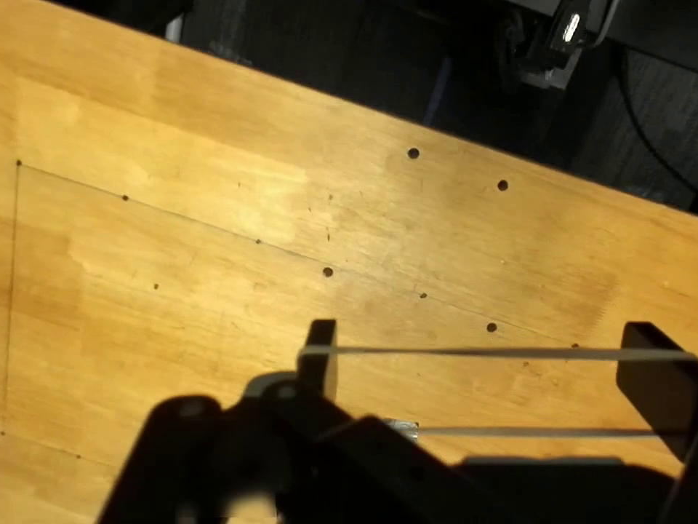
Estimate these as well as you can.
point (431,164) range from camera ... 18 inches
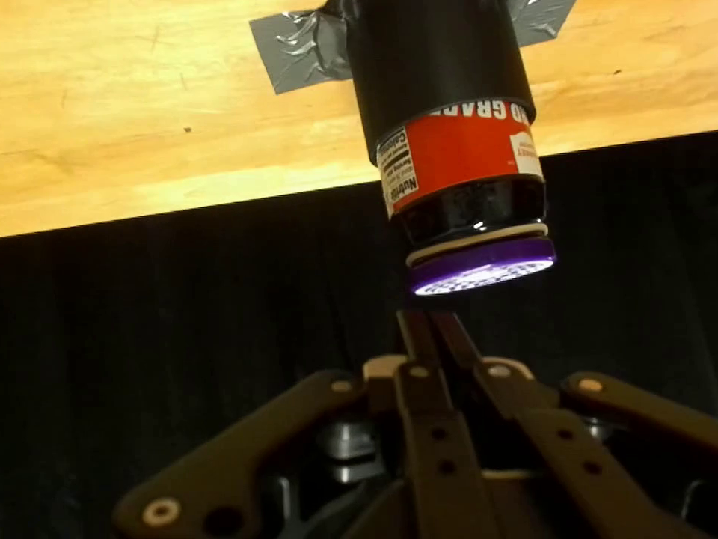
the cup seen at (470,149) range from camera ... 9 inches
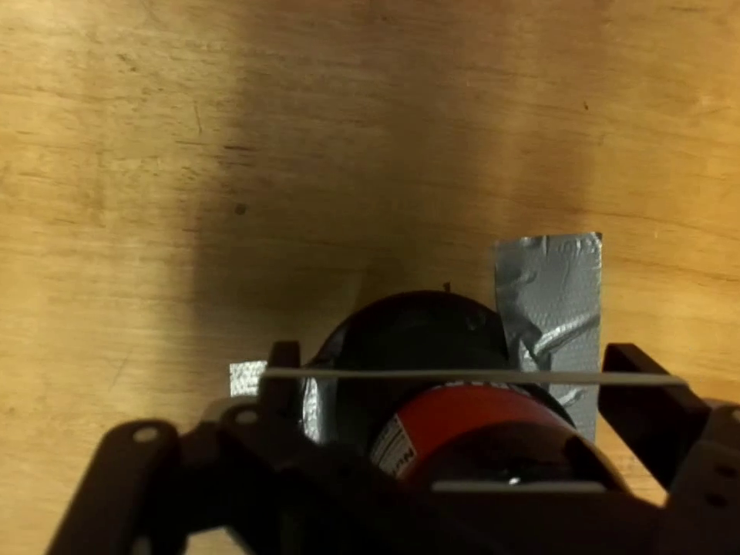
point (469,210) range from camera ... 9 inches
